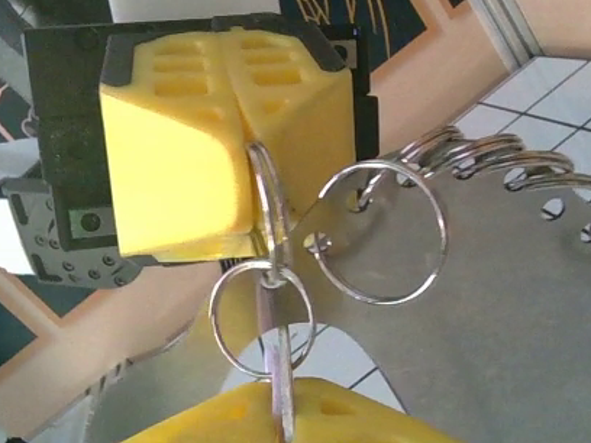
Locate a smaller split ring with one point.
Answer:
(262, 314)

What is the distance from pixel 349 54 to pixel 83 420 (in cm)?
74.7

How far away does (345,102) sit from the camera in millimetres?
114

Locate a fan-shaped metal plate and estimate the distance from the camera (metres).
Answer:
[535, 327], 0.122 metres

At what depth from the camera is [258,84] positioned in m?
0.12

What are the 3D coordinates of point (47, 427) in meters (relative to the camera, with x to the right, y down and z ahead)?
(-0.365, 0.303, 0.832)

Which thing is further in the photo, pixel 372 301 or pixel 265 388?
pixel 372 301

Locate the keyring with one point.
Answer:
[268, 194]

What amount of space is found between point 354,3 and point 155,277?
0.47 metres

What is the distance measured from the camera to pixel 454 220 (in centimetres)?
11.3

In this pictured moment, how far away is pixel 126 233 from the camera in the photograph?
0.364ft

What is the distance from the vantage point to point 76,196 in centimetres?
16.8

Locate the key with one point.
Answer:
(277,356)

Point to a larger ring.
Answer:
(390, 233)

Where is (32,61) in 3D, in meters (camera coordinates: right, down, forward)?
(-0.070, -0.043, 0.149)

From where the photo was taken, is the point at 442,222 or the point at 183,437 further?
the point at 442,222

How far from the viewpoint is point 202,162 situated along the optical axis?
0.10m

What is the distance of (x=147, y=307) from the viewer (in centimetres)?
82.8

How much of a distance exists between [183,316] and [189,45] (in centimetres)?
74.5

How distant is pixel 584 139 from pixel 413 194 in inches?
20.87

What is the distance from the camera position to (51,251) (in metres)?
0.27

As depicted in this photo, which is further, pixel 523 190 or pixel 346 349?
pixel 346 349
